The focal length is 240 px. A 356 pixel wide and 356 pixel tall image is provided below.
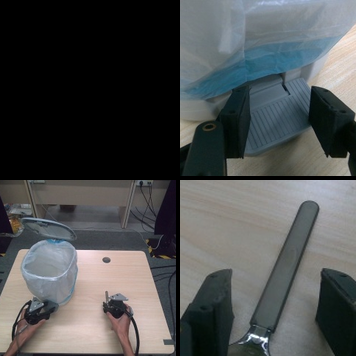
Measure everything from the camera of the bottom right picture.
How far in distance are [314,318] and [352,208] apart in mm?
77

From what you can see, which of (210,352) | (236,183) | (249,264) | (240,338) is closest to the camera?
(210,352)

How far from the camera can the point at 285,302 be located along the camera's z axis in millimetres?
114

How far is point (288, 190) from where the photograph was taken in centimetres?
15.5

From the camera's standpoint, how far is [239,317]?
11.1 centimetres

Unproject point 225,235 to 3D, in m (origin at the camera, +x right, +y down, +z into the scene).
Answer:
(-0.024, -0.018, 0.134)

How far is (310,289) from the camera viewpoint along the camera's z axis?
0.396 feet

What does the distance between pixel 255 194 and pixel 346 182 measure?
61 mm

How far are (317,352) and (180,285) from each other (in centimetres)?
7.1

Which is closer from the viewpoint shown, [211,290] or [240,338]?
[211,290]

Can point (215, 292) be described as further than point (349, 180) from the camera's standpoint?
No

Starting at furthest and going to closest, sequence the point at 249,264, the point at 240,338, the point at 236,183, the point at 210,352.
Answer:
1. the point at 236,183
2. the point at 249,264
3. the point at 240,338
4. the point at 210,352

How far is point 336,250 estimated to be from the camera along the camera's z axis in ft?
0.439

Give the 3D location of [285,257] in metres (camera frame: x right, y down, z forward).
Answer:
(0.009, -0.005, 0.126)

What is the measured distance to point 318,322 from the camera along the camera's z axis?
10.9 centimetres

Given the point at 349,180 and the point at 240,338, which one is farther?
the point at 349,180

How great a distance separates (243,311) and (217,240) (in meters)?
0.044

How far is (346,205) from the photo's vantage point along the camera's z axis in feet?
0.498

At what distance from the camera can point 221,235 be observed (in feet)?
0.441

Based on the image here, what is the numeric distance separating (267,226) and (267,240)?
1.0 centimetres

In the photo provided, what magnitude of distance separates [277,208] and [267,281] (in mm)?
51

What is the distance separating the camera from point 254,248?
0.430ft

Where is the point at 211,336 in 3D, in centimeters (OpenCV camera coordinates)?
(-1.6, 2.0, 6.8)
